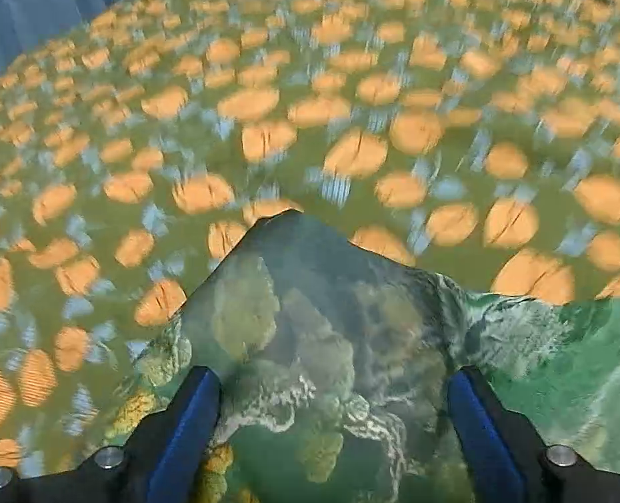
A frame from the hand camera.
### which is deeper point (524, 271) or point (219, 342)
Point (524, 271)

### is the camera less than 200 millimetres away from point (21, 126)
Nope

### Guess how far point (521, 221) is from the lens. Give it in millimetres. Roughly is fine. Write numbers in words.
Two hundred sixteen millimetres

